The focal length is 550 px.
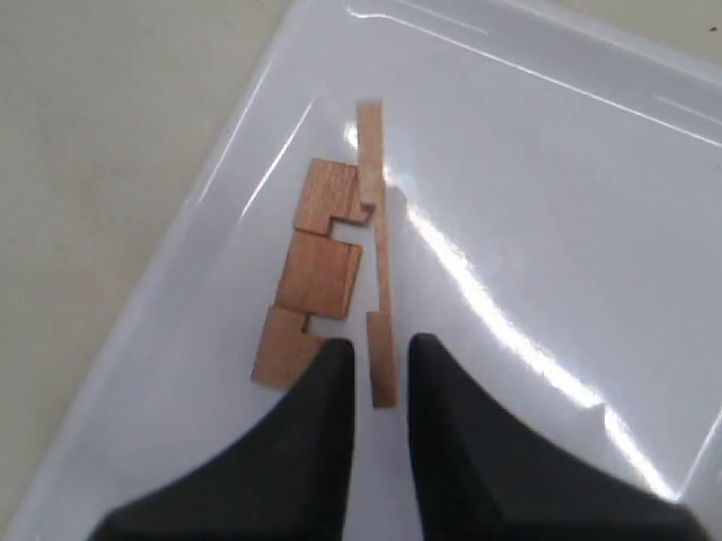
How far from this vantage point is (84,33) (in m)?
0.214

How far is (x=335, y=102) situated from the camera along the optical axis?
19.5cm

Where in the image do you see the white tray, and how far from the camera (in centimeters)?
[542,225], 17.8 centimeters

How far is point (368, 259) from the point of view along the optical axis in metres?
0.182

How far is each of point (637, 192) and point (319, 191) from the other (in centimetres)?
10.1

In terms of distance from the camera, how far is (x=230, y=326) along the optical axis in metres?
0.185

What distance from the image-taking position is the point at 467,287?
7.00 inches

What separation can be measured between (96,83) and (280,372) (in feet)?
0.421

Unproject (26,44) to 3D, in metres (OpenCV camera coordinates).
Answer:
(-0.128, -0.079, 0.216)

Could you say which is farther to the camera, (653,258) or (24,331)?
(24,331)

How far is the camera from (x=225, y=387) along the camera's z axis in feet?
0.598

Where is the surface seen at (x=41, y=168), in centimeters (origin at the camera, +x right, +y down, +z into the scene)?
(-11.7, -3.0, 20.6)

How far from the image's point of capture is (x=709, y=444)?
6.34 inches

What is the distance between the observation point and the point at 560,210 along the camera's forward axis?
0.179m

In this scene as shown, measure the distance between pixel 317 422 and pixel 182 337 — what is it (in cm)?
11.9

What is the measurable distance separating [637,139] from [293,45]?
119mm

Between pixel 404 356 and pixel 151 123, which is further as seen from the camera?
pixel 151 123

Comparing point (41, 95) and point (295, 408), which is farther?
point (41, 95)

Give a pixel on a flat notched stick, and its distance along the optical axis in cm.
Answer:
[317,276], 18.1 cm
